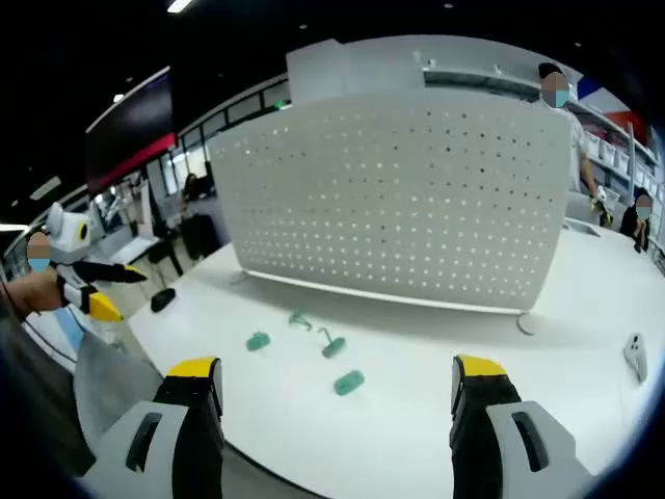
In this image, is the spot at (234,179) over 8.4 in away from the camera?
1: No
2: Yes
2: Yes
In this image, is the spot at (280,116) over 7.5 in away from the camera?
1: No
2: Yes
2: Yes
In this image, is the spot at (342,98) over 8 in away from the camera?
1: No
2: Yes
2: Yes
